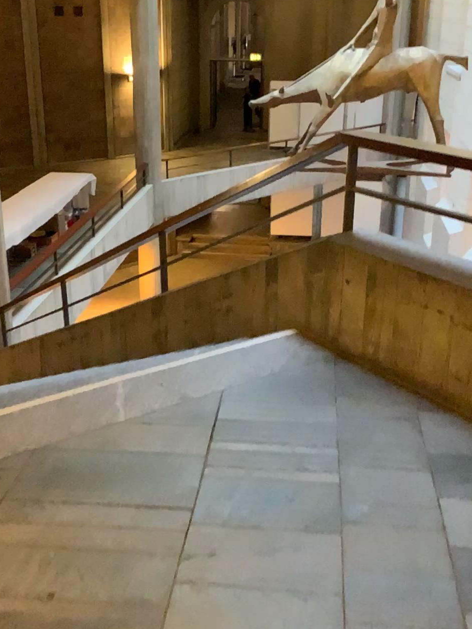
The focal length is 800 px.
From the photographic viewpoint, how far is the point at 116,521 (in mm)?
2417

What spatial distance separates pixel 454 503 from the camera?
8.19ft

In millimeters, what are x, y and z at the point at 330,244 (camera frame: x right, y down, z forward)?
(428, -317, 3597)

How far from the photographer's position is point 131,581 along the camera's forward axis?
7.13 feet

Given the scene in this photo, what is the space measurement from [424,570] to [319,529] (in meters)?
0.32

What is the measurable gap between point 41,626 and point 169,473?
0.73 m

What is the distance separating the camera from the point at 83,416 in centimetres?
302

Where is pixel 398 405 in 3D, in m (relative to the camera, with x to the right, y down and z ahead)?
(0.63, 0.35, 3.12)

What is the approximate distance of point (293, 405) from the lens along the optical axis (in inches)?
122

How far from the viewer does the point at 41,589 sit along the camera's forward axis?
2.15 m

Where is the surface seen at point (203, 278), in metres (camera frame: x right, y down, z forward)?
(-0.19, -0.21, 4.68)

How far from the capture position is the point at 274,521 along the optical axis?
242 cm

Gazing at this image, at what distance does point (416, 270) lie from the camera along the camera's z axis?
3197 millimetres

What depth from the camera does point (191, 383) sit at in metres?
3.27
